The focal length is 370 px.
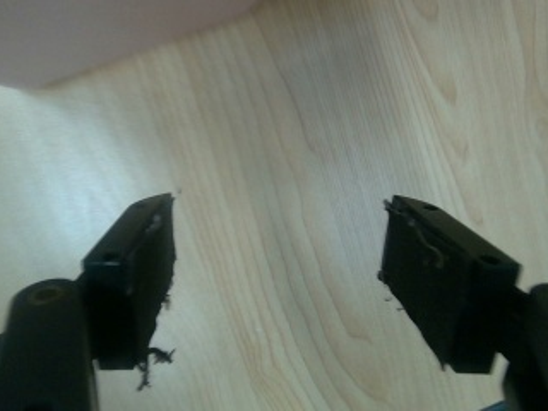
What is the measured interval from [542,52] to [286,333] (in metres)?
0.239

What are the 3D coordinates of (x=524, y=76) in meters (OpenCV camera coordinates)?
(0.157, -0.081, 0.246)

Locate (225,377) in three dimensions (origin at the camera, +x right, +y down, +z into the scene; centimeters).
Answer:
(-3.2, 11.1, 23.9)

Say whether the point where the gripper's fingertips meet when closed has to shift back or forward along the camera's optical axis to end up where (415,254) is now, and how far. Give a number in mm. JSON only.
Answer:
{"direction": "back", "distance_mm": 22}

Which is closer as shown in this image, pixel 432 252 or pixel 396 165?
pixel 432 252

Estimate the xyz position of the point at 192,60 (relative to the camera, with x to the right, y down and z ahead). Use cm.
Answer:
(-4.4, -7.9, 19.9)

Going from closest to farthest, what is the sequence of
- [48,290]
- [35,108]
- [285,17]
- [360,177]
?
[48,290]
[35,108]
[285,17]
[360,177]

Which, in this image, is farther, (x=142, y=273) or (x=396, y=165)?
(x=396, y=165)

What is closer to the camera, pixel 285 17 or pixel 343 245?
pixel 285 17

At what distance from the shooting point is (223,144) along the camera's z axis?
0.211 metres

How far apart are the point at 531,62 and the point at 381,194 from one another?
0.125 meters

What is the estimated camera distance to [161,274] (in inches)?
3.53

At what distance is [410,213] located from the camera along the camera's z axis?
9.3cm

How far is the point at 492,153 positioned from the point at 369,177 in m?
0.085

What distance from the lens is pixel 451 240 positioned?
0.078m

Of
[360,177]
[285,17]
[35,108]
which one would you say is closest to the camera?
[35,108]

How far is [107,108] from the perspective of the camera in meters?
0.193

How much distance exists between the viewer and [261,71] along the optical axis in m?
0.208

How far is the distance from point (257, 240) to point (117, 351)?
156mm

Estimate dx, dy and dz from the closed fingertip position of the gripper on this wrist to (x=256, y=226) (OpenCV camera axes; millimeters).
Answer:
(-10, 6, 112)

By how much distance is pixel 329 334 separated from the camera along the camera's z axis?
0.250m

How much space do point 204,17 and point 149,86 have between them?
1.81 inches

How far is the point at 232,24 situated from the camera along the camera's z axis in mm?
200

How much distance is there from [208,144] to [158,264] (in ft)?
0.434

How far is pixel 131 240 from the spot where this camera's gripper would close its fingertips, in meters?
0.049

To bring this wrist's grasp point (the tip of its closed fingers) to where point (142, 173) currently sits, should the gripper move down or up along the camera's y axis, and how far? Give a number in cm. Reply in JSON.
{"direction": "up", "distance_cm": 2.4}

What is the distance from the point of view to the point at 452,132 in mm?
242
